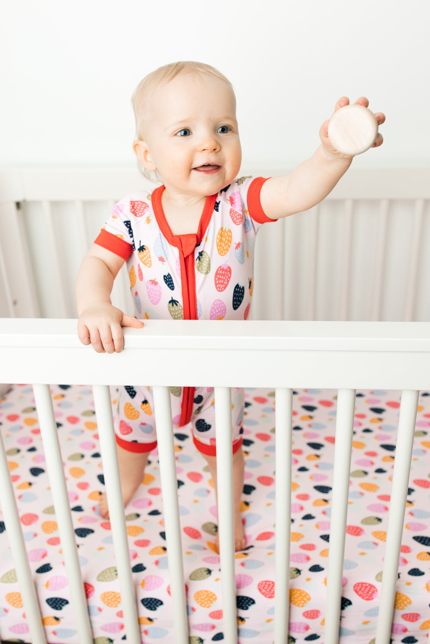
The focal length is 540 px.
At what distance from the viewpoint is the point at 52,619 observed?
27.4 inches

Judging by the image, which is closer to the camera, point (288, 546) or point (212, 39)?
point (288, 546)

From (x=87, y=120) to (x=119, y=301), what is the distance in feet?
1.38

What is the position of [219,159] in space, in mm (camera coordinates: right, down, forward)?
(6, -193, 637)

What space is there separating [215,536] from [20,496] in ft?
1.04

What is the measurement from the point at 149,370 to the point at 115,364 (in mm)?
33

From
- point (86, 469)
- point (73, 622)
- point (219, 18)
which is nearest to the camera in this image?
point (73, 622)

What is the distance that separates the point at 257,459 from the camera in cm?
94

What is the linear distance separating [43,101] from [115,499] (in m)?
0.99

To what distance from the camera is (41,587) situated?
2.27 ft

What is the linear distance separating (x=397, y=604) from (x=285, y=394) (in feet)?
1.14

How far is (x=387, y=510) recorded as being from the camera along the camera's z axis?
0.81 metres

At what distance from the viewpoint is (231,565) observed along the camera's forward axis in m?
0.59

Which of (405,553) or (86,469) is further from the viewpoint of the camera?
(86,469)

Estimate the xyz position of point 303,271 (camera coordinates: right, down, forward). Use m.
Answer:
(0.21, -0.12, 1.29)

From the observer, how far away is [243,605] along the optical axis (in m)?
0.67

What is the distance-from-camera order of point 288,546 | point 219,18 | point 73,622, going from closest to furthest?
point 288,546, point 73,622, point 219,18

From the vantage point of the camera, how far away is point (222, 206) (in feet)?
2.30

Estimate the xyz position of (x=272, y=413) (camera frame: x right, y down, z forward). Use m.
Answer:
(0.11, 0.18, 1.06)

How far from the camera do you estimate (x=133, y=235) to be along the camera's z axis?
717mm

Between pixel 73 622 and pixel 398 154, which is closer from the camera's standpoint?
pixel 73 622

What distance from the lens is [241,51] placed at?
1.13 m

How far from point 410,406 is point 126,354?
28 cm
